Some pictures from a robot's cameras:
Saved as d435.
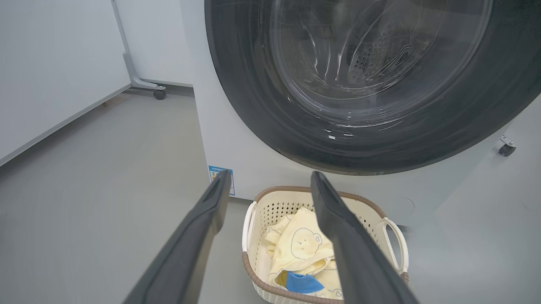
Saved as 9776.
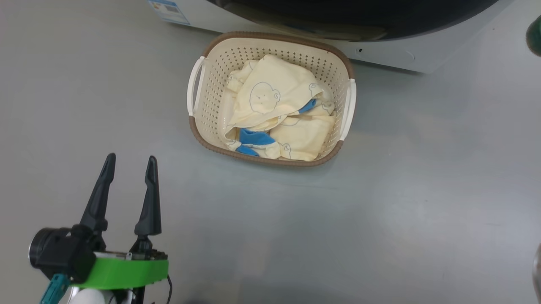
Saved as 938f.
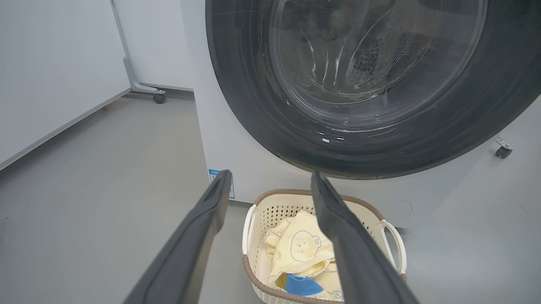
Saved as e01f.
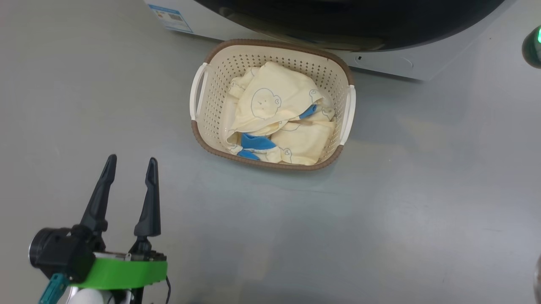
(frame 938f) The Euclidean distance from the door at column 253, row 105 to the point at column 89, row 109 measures 891 millimetres.
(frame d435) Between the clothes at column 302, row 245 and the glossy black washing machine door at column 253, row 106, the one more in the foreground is the glossy black washing machine door.
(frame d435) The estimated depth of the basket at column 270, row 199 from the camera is 479 millimetres.
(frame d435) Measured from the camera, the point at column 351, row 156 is 392 millimetres away.
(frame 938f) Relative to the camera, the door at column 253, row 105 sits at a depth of 375 millimetres.
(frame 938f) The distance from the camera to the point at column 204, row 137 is 466 millimetres.
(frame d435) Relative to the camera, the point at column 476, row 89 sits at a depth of 284 millimetres.
